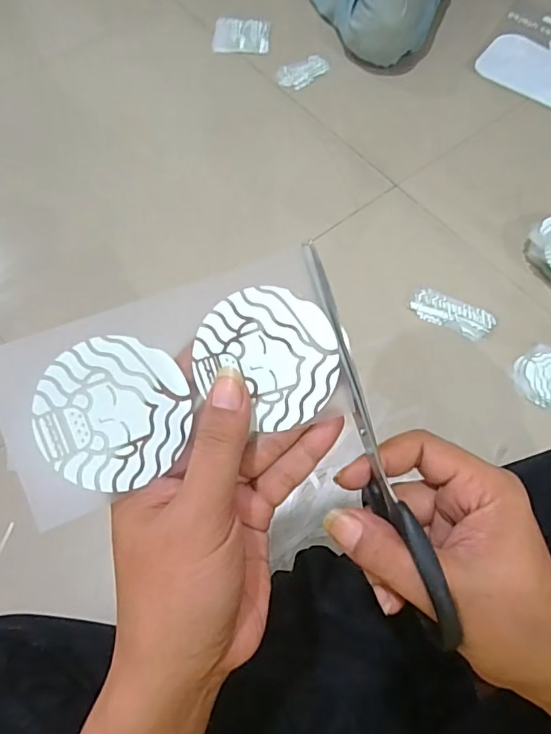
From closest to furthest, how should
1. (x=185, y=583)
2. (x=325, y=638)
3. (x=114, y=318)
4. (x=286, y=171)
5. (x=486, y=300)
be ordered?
(x=185, y=583) → (x=114, y=318) → (x=325, y=638) → (x=486, y=300) → (x=286, y=171)

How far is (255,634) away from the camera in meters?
0.237

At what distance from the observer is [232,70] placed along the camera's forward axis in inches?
34.95

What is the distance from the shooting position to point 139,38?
36.21 inches

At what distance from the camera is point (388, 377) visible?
65.1cm

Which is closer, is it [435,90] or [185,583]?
[185,583]

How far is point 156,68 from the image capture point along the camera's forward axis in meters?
0.884

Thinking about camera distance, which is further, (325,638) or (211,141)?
(211,141)

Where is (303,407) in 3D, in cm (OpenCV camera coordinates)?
(1.4, 1.9, 24.3)

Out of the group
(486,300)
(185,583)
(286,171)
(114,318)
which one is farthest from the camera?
(286,171)

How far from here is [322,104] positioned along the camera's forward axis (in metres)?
0.855

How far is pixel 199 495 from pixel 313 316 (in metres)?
0.094

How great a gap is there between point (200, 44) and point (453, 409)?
778 mm

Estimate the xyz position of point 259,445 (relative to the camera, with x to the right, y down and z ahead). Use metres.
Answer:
(-0.008, 0.038, 0.248)

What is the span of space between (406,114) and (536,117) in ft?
0.701

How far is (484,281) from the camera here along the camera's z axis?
27.59 inches

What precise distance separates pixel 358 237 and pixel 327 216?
0.240 feet

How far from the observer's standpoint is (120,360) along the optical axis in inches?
9.11

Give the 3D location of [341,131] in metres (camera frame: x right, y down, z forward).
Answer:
(0.109, -0.390, 0.841)

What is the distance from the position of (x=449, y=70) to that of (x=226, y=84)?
0.396 m

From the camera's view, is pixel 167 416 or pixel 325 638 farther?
pixel 325 638

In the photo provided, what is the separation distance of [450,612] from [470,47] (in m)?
1.008

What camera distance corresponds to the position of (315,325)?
0.235 m
